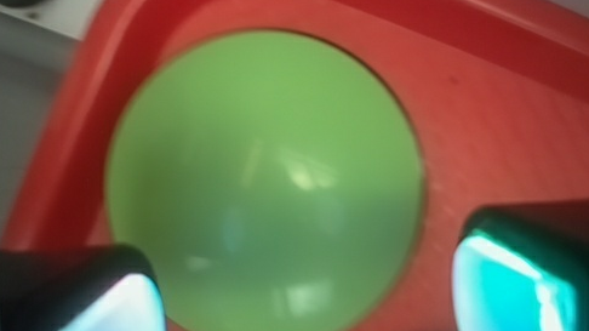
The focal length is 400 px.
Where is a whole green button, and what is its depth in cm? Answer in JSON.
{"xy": [267, 187], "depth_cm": 8.5}
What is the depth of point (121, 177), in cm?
8.6
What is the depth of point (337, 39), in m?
0.127
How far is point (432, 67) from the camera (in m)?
0.127
